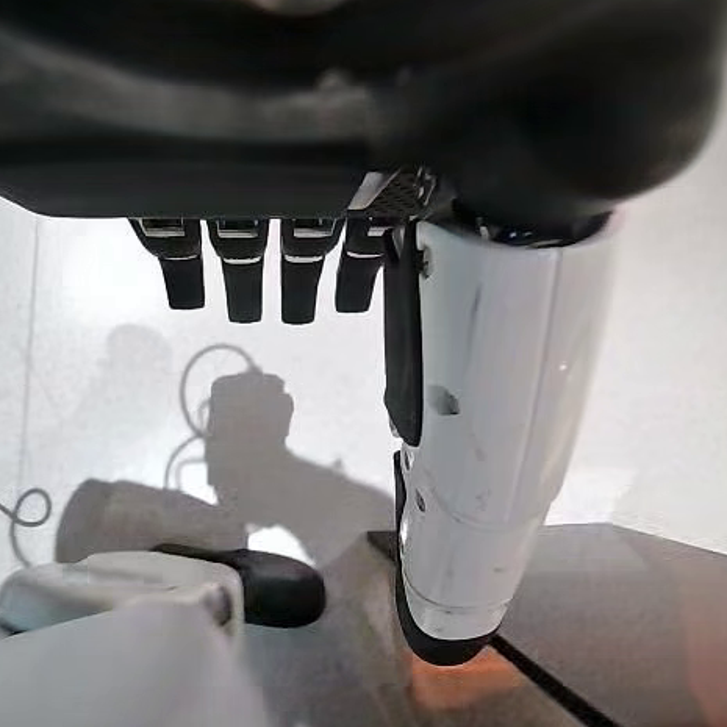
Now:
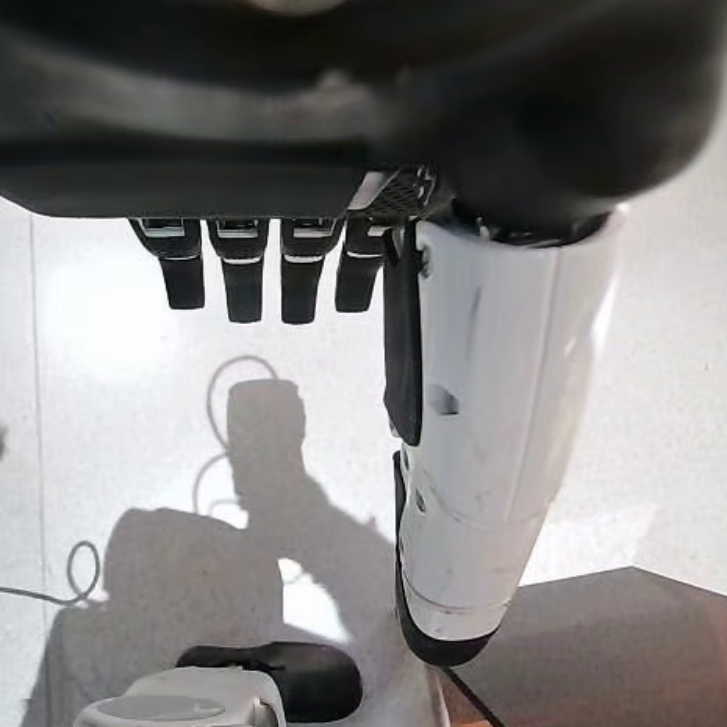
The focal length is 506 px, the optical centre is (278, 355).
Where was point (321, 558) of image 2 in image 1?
[299, 478]
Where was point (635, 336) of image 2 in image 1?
[639, 307]
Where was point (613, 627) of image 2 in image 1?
[579, 579]
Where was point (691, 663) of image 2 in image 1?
[651, 623]
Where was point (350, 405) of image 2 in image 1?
[348, 336]
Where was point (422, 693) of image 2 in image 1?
[385, 614]
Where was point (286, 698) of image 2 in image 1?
[247, 595]
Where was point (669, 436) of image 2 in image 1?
[659, 407]
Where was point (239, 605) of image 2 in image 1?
[213, 512]
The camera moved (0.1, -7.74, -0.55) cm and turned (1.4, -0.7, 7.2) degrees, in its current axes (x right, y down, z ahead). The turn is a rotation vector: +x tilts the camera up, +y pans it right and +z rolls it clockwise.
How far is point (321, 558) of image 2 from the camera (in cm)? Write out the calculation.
Match in image 1: (299, 478)
Lens distortion: small
Corrected for the turn = (299, 478) rotated by (-1.4, 0.7, -7.2) degrees = (321, 487)
Disparity in y = 487 - 558 = -71 px
Pixels from centre = 487 - 355 = 132 px
Depth = (focal length × move down - pixels from centre × move ahead) / disparity = (506 × (-7.74) - 132 × (-0.55)) / (-71) = (-3916.44 - (-72.6)) / (-71) = -3843.84 / (-71) = 54.1 cm
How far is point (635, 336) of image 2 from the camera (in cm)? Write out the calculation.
Match in image 1: (639, 307)
Lens distortion: small
Corrected for the turn = (639, 307) rotated by (-1.4, 0.7, -7.2) degrees = (639, 274)
Disparity in y = 274 - 336 = -62 px
Pixels from centre = 274 - 355 = -81 px
Depth = (focal length × move down - pixels from centre × move ahead) / disparity = (506 × (-7.74) - (-81) × (-0.55)) / (-62) = (-3916.44 - 44.55) / (-62) = -3960.99 / (-62) = 63.9 cm
